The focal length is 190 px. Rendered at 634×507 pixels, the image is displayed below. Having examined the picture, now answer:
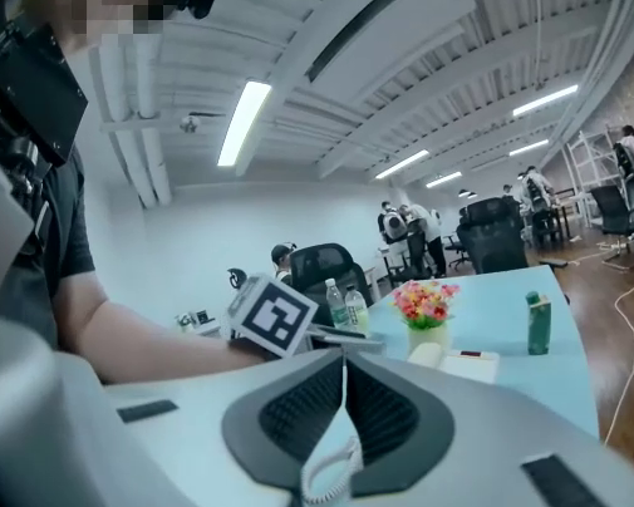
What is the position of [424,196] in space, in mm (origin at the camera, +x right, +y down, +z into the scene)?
(2857, -1559, 4447)

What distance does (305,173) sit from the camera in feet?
11.727

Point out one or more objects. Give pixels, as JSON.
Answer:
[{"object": "cord", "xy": [329, 476]}]

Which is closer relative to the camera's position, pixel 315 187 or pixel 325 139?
pixel 325 139

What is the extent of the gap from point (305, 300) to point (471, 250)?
1.422m

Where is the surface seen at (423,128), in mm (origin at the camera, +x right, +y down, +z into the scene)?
(2023, -2503, 2963)

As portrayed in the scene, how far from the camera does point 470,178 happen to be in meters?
3.753

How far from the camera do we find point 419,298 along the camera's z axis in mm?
382

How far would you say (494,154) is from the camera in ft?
10.317

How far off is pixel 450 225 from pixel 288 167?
13.987ft

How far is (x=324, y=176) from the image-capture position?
362.8 centimetres

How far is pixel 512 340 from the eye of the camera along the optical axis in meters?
0.278

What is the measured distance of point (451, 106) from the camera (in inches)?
89.30

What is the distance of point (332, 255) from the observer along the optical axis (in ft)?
2.954

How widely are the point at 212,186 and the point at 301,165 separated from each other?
1692mm

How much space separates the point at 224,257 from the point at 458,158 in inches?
216.78

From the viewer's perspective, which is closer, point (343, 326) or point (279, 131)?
point (343, 326)

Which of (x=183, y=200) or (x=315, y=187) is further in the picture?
(x=315, y=187)
